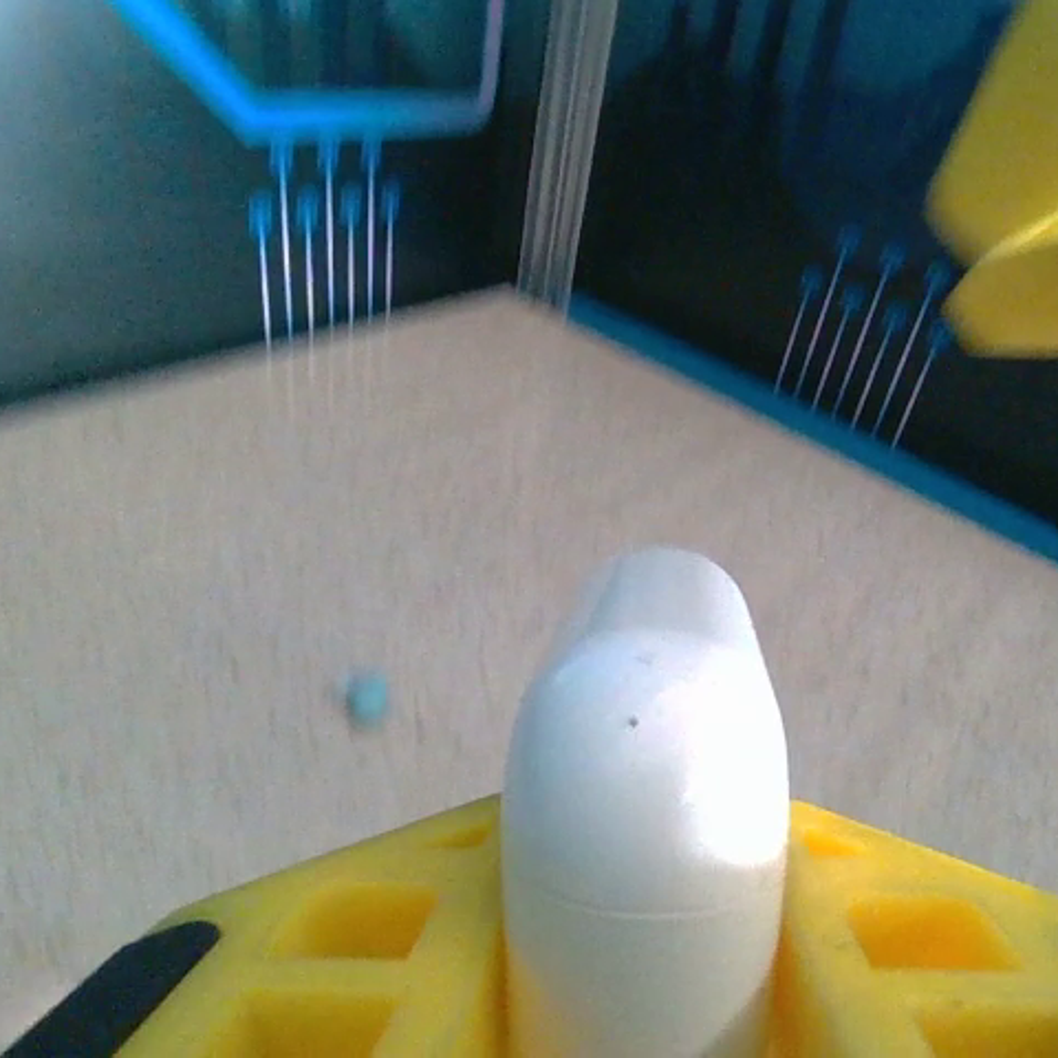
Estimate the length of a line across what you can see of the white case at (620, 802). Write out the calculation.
Physical span ~ 2.0 cm
Edge pixels: (501, 802), (790, 802)
Apparent span = 790 - 501 = 289 px
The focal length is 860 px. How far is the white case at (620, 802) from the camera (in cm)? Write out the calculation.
Distance = focal length * physical span / apparent span = 860 * 2.0 / 289 = 6.0 cm
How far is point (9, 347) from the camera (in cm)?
49.4
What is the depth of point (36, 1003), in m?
0.251
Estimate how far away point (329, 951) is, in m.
0.064
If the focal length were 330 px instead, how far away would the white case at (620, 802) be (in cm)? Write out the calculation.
Distance = focal length * physical span / apparent span = 330 * 2.0 / 289 = 2.3 cm
